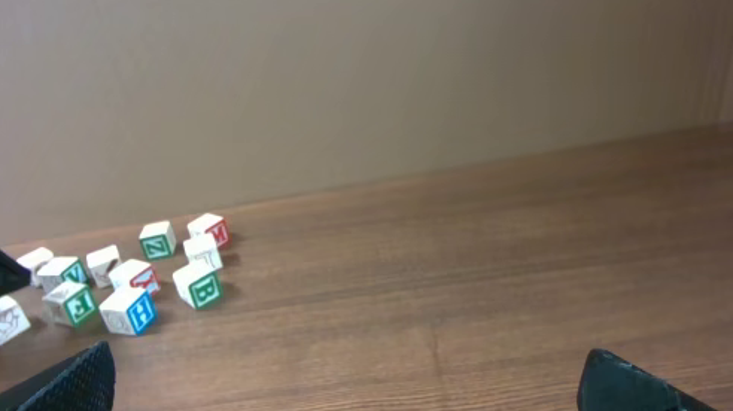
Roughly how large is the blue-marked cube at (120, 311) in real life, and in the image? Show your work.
Real size ≈ 4.5 cm
Edge pixels: (100, 311), (155, 311)
Size in pixels = 155 - 100 = 55 px
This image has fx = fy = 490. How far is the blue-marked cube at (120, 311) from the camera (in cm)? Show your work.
Distance = focal length × real size / size in pixels = 490 × 4.5 / 55 = 40.1 cm
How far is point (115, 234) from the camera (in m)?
0.620
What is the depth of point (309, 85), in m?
0.588
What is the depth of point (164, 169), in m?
0.618
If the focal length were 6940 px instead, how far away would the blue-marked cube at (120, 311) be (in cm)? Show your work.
Distance = focal length × real size / size in pixels = 6940 × 4.5 / 55 = 567.8 cm
